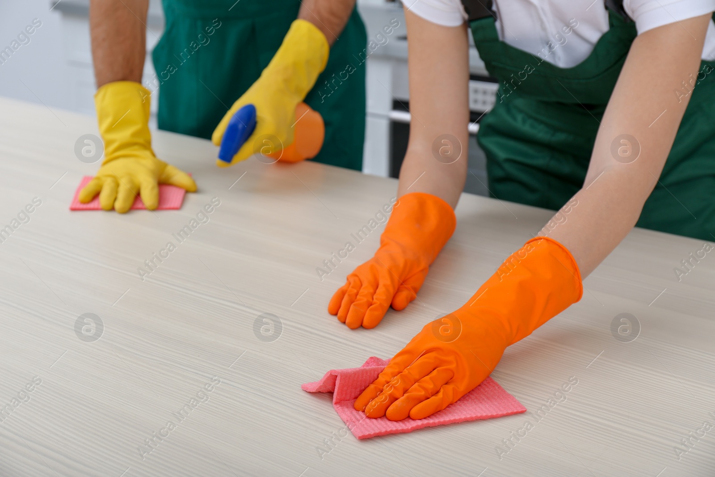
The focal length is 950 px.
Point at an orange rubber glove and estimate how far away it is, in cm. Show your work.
Pixel: (475, 333)
Opposite edges: (370, 417), (571, 256)
Apparent size = √((571 − 370)² + (417 − 256)²) = 258 px
Real size ≈ 23.8 cm
Depth = focal length × real size ÷ apparent size = 950 × 23.8 ÷ 258 = 87.6 cm
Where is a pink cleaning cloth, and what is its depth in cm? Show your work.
Pixel: (451, 414)
Opposite edges: (301, 386), (524, 410)
Apparent size = √((524 − 301)² + (410 − 386)²) = 224 px
Real size ≈ 19.4 cm
Depth = focal length × real size ÷ apparent size = 950 × 19.4 ÷ 224 = 82.3 cm
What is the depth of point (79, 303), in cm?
94.4
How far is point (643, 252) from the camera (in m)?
1.078
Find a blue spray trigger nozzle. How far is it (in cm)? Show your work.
Pixel: (237, 132)
Opposite edges: (221, 160), (252, 104)
Apparent size = √((252 − 221)² + (160 − 104)²) = 64 px
Real size ≈ 8.2 cm
Depth = focal length × real size ÷ apparent size = 950 × 8.2 ÷ 64 = 121.7 cm
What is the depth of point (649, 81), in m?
0.931
